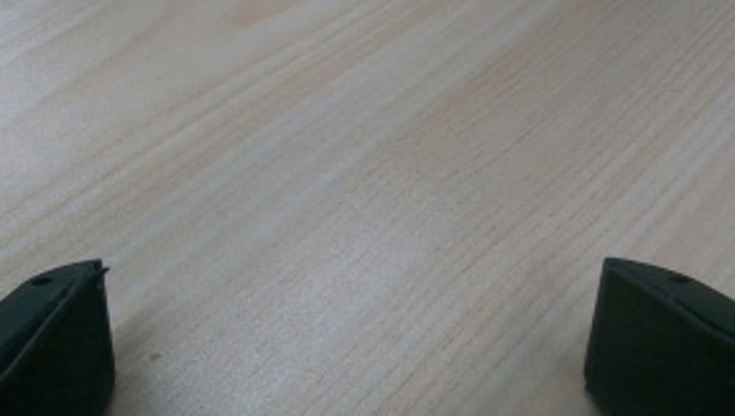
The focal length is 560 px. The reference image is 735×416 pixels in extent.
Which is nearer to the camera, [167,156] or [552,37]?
[167,156]

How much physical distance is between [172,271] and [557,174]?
0.288 ft

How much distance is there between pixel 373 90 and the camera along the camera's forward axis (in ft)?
0.458

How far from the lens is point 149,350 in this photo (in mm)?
99

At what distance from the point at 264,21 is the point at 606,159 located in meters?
0.092

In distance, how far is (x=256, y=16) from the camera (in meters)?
0.150

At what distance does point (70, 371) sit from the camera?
71mm

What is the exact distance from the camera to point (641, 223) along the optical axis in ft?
0.418

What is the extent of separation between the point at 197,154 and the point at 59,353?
0.064 meters

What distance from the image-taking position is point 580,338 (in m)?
0.112

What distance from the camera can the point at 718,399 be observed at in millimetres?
67

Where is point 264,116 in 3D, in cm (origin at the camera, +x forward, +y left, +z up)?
(13.2, 2.5, 2.2)

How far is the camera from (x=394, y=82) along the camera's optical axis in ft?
0.465

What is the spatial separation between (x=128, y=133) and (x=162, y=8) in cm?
4.3

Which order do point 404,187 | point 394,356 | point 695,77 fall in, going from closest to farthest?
point 394,356, point 404,187, point 695,77

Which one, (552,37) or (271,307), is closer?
(271,307)

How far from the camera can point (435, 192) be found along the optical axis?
12.6cm

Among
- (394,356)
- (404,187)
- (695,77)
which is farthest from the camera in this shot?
(695,77)

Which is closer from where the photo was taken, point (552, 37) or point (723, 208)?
point (723, 208)

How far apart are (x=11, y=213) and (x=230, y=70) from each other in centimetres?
6.1

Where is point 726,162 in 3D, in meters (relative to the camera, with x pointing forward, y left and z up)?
(0.139, -0.083, 0.010)

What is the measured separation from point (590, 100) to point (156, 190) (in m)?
0.106

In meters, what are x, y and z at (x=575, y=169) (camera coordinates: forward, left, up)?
(0.133, -0.047, 0.008)
